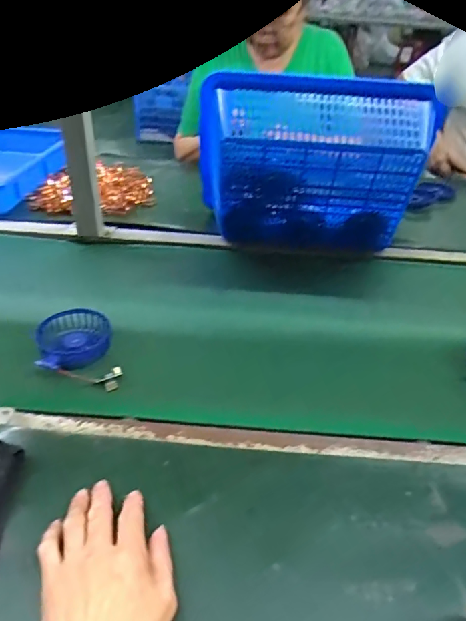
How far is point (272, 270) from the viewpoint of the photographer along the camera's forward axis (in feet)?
2.859

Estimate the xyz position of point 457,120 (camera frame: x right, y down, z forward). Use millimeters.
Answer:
(574, -485, 1263)

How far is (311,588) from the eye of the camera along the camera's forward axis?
39.6 centimetres

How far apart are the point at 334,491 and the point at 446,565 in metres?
0.108

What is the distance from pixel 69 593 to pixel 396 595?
0.832 ft

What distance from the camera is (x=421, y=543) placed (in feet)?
1.428

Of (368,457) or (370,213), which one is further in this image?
(370,213)

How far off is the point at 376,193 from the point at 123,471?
1.789ft

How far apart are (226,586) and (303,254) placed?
57.4 centimetres

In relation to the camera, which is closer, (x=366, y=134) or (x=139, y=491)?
(x=139, y=491)

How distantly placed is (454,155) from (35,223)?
1021 millimetres

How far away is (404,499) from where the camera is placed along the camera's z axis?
0.465 metres

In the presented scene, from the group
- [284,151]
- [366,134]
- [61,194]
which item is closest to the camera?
[284,151]

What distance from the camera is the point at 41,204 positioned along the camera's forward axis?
920 millimetres

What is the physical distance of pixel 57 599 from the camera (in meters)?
0.354

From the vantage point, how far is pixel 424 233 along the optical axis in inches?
57.38

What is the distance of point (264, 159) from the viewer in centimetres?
73.7

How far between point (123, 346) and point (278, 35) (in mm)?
758

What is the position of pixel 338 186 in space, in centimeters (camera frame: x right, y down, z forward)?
(16.3, -19.0, 75.9)

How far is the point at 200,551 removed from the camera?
410 millimetres

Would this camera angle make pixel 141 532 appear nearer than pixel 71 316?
Yes

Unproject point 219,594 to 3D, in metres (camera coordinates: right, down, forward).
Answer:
(-0.010, 0.227, 0.395)

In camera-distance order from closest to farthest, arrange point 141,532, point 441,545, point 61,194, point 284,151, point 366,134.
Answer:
point 141,532
point 441,545
point 284,151
point 366,134
point 61,194
